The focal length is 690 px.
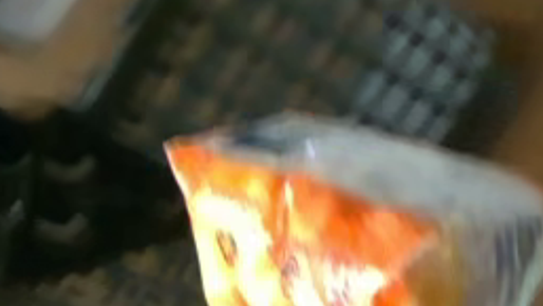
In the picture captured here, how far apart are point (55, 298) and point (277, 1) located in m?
0.243

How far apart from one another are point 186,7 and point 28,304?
220 millimetres

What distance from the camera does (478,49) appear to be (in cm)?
49.6

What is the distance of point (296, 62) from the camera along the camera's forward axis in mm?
457

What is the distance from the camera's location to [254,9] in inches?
17.53

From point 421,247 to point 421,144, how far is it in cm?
43.7

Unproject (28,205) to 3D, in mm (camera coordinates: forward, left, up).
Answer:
(267, 87, -20)

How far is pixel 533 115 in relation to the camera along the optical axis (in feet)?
1.602

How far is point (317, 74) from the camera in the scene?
0.462 metres

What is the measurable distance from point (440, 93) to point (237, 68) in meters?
0.149

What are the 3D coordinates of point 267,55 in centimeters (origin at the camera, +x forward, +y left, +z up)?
(45.3, 0.1, 6.3)

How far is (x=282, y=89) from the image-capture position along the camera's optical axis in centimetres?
45.9

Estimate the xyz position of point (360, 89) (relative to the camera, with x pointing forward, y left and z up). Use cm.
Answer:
(47.2, -6.2, 4.4)

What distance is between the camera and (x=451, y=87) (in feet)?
1.618

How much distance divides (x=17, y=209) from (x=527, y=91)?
388 mm

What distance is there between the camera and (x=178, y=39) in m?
0.440

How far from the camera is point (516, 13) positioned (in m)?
0.589
